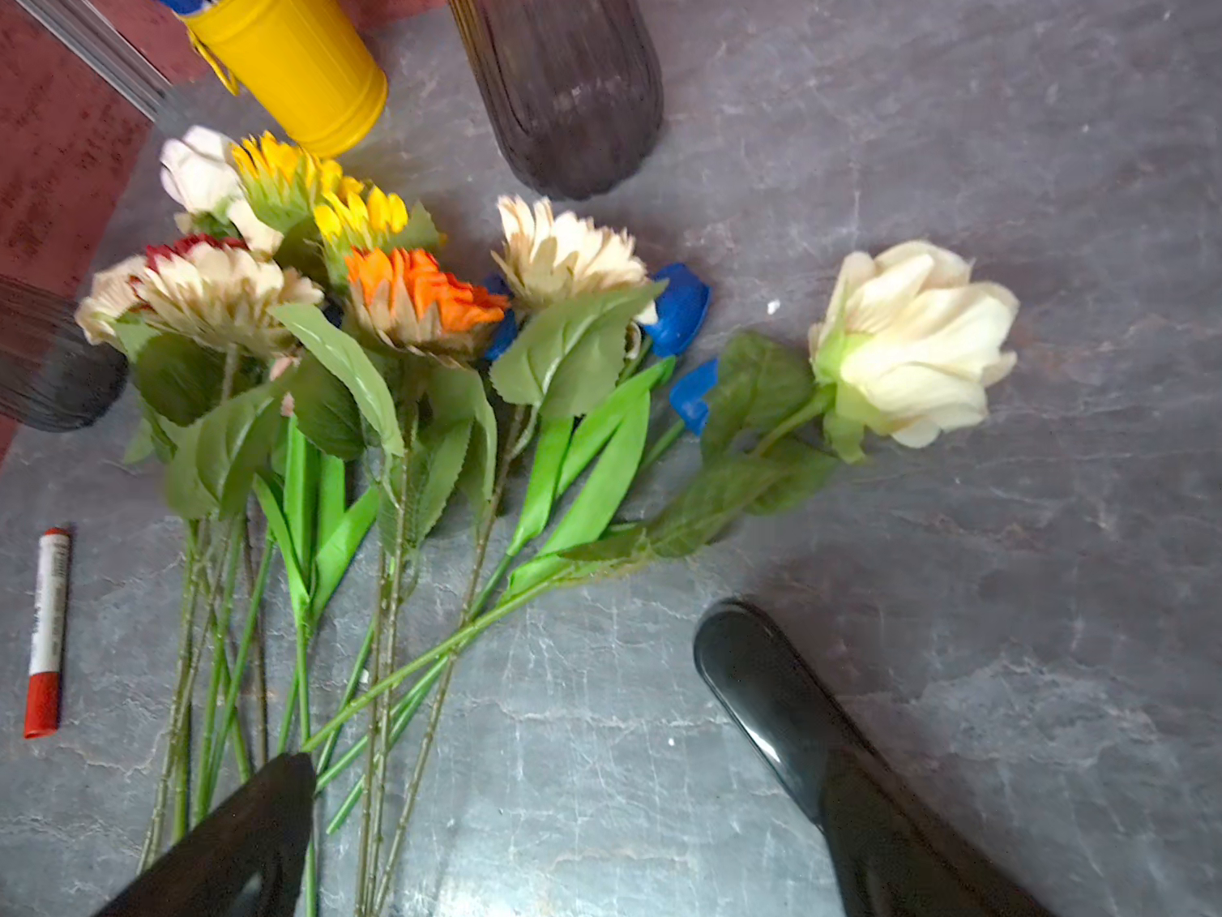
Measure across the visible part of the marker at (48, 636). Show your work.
True size ~ 14.1 cm
Edge pixels: (40, 736), (57, 528)
Size in pixels = sqrt((57 - 40)**2 + (736 - 528)**2) = 209 px
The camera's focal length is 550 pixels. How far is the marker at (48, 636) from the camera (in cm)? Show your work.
Depth = focal length * true size / size in pixels = 550 * 14.1 / 209 = 37.1 cm
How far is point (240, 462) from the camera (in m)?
0.29
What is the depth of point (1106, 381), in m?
0.22
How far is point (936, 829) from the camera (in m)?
0.07
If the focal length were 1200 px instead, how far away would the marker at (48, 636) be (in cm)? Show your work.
Depth = focal length * true size / size in pixels = 1200 * 14.1 / 209 = 81.0 cm
